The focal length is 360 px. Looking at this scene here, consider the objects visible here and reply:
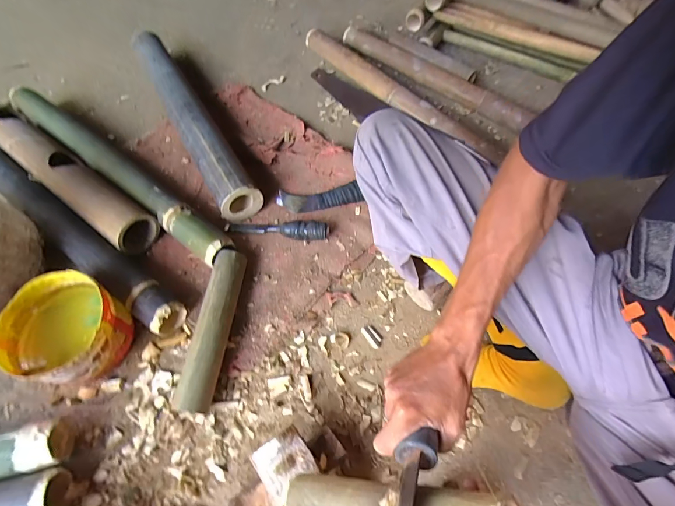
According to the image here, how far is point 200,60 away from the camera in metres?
0.973

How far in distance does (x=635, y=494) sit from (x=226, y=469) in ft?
1.540

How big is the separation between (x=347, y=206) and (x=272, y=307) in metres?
0.247

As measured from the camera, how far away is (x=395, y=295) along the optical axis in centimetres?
63.6

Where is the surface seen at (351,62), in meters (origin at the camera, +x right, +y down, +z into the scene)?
(0.035, -0.462, 0.869)

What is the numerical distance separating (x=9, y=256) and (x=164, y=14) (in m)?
1.008

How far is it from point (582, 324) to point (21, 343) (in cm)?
75.7

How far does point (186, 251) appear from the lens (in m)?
0.660

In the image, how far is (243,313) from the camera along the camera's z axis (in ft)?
2.002

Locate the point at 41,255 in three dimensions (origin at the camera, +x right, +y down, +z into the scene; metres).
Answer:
(-0.489, 0.004, 0.590)

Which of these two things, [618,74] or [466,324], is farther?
[466,324]

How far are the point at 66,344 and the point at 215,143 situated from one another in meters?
0.438

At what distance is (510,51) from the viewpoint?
2.898 feet

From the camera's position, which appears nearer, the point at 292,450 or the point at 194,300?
the point at 292,450

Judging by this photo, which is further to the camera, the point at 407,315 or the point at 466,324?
the point at 407,315

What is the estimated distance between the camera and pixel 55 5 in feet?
3.515

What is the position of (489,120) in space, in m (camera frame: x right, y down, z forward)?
(0.347, -0.302, 0.815)

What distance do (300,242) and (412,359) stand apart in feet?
1.168

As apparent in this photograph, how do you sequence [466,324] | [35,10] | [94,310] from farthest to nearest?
1. [35,10]
2. [94,310]
3. [466,324]

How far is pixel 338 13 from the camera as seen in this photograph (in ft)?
3.674

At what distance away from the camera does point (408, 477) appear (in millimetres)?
315

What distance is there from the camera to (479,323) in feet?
1.133

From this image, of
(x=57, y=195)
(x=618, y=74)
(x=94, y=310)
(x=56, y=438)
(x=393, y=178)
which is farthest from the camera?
(x=57, y=195)
